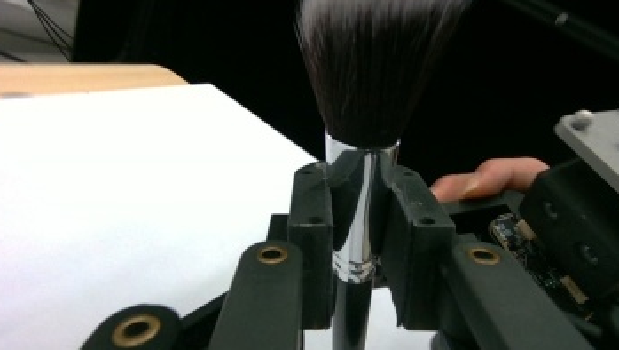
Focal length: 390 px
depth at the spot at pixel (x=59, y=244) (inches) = 10.4
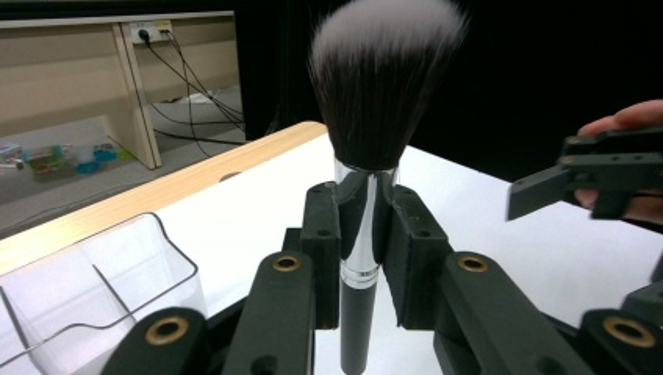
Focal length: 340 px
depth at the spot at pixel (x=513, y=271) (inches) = 13.5
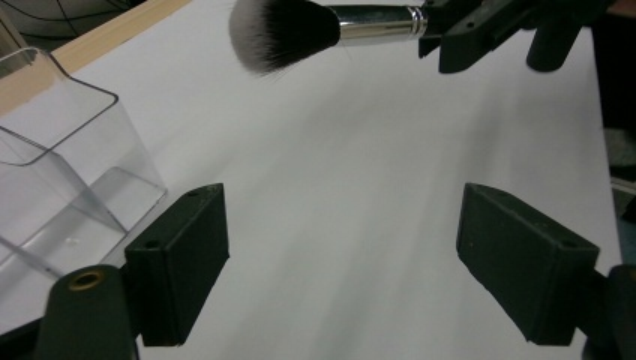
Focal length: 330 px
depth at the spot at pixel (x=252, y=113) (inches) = 12.3
